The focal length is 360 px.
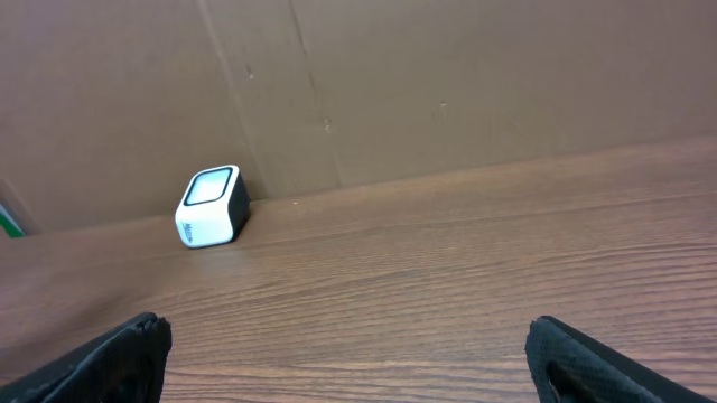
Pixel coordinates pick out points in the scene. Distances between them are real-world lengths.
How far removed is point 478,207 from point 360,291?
0.681 feet

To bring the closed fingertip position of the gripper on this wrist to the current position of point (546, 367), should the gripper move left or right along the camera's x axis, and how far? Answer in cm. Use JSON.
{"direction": "right", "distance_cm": 4.7}

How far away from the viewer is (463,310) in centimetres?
33.6

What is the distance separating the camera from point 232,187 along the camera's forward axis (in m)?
0.58

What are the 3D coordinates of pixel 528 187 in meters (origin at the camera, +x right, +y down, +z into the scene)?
(0.243, -0.017, 0.508)

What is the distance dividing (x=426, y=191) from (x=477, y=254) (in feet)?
0.61

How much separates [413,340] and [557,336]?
0.829 ft

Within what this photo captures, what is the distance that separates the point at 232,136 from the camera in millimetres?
652

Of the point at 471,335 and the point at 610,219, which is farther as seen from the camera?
the point at 610,219

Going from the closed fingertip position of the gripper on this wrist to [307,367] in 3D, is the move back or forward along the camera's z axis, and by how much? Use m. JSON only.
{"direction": "forward", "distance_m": 0.224}

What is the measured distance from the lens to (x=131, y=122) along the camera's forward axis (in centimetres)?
67.8

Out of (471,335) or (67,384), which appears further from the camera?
(471,335)

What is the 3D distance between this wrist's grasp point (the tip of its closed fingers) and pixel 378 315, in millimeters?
274

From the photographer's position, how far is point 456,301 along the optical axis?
1.141 ft

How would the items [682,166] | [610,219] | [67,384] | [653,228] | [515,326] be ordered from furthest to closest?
1. [682,166]
2. [610,219]
3. [653,228]
4. [515,326]
5. [67,384]

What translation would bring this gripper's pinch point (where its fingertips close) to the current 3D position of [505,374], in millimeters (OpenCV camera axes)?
(113, 96, 176)

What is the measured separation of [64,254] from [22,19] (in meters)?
0.42

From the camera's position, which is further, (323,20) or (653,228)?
(323,20)

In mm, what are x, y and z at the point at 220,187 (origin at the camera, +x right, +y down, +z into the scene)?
(-218, -20, 585)

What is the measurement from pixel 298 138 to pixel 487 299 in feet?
1.37

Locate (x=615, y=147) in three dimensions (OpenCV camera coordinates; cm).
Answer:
(39.9, -8.1, 55.2)

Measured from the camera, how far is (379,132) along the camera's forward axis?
1.983ft

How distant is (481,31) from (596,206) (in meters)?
0.28

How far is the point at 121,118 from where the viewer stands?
0.68m

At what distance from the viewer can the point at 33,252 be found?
0.74 m

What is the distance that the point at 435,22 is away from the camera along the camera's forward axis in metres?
0.52

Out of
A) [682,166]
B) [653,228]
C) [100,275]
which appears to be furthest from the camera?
[100,275]
